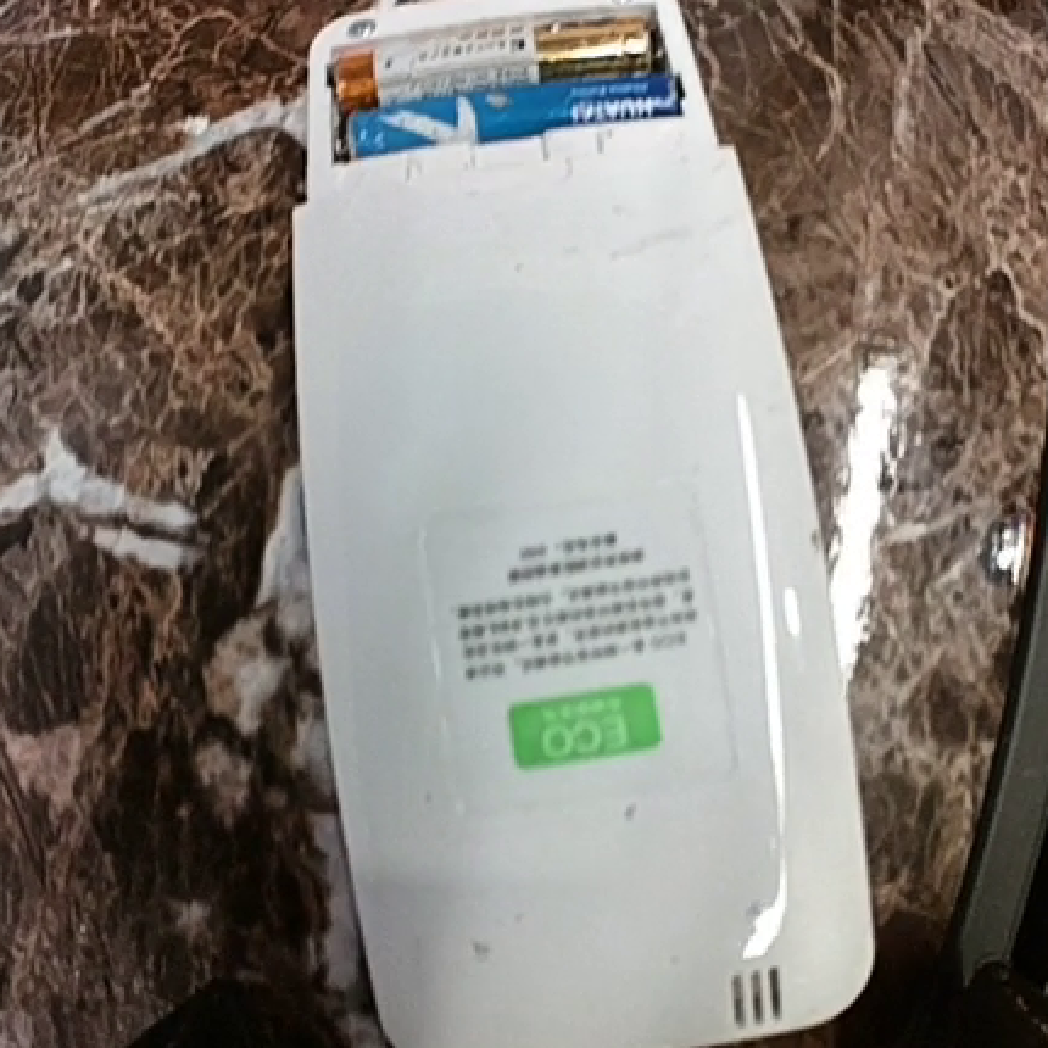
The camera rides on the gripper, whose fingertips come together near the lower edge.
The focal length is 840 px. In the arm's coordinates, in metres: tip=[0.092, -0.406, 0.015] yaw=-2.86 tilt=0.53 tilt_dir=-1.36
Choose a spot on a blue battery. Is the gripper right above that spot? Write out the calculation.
Blue battery: at (510, 110)
Where the gripper would land: (611, 1031)
Offset right in the image ≈ -0.010 m
Offset up in the image ≈ 0.113 m
Image right, in the arm's axes = (cos(yaw), sin(yaw)) = (cos(-2.86), sin(-2.86)) = (-0.961, -0.278)
Image up, in the arm's axes = (-sin(yaw), cos(yaw)) = (0.278, -0.961)
Move = offset right × image right + offset up × image up = -0.010 × (-0.961, -0.278) + 0.113 × (0.278, -0.961) = (0.041, -0.106) m
New position = tip + move = (0.092, -0.406) + (0.041, -0.106) = (0.133, -0.512) m
Distance to move = √(0.041² + (-0.106)²) = 0.114 m
Lined up (within 0.02 m)? 0.114 ≥ 0.02, so no
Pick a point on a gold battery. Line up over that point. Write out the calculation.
Gold battery: at (620, 47)
Where the gripper would land: (611, 1031)
Offset right in the image ≈ 0.004 m
Offset up in the image ≈ 0.125 m
Image right, in the arm's axes = (cos(yaw), sin(yaw)) = (cos(-2.86), sin(-2.86)) = (-0.961, -0.278)
Image up, in the arm's axes = (-sin(yaw), cos(yaw)) = (0.278, -0.961)
Move = offset right × image right + offset up × image up = 0.004 × (-0.961, -0.278) + 0.125 × (0.278, -0.961) = (0.031, -0.121) m
New position = tip + move = (0.092, -0.406) + (0.031, -0.121) = (0.123, -0.527) m
Distance to move = √(0.031² + (-0.121)²) = 0.125 m
Already lined up (within 0.02 m)? 0.125 ≥ 0.02, so no
